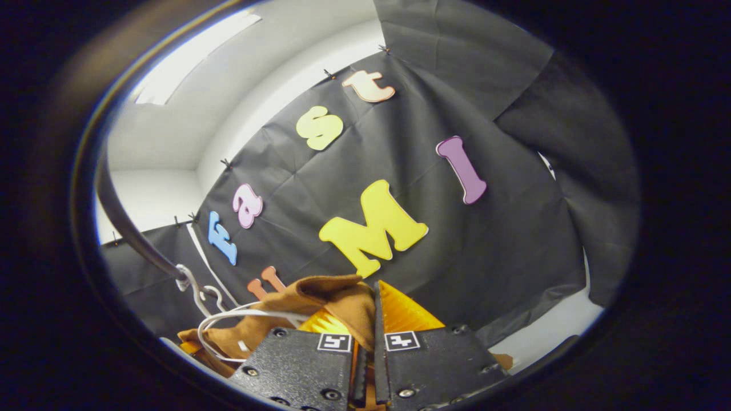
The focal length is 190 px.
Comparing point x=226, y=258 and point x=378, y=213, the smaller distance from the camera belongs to point x=378, y=213.
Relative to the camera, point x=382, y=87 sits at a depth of 748 mm.
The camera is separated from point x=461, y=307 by 632 mm.
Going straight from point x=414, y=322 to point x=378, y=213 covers 628 mm.
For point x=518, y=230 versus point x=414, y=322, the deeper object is point x=518, y=230.
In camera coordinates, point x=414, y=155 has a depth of 688 mm.
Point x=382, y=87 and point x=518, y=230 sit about 1014 mm from each other.
